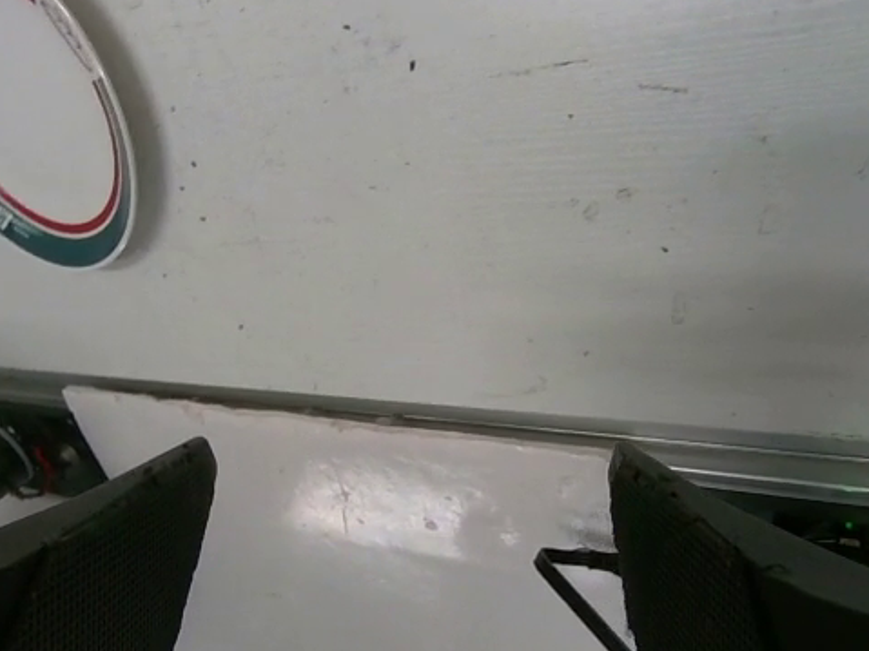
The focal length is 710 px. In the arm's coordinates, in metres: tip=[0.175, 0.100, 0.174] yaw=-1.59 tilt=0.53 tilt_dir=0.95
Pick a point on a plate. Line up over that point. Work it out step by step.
Plate: pixel (0, 87)
Going straight down, the gripper lands at: (613, 203)
Offset right in the image ≈ -0.340 m
Offset up in the image ≈ 0.011 m
Image right, in the arm's axes = (cos(yaw), sin(yaw)) = (cos(-1.59), sin(-1.59)) = (-0.019, -1.000)
Image up, in the arm's axes = (-sin(yaw), cos(yaw)) = (1.000, -0.019)
Move = offset right × image right + offset up × image up = -0.340 × (-0.019, -1.000) + 0.011 × (1.000, -0.019) = (0.017, 0.340) m
Goal = tip + move = (0.175, 0.100) + (0.017, 0.340) = (0.192, 0.440) m
Distance to move = √(0.017² + 0.340²) = 0.340 m
Lined up to begin with (within 0.02 m)? 0.340 ≥ 0.02, so no
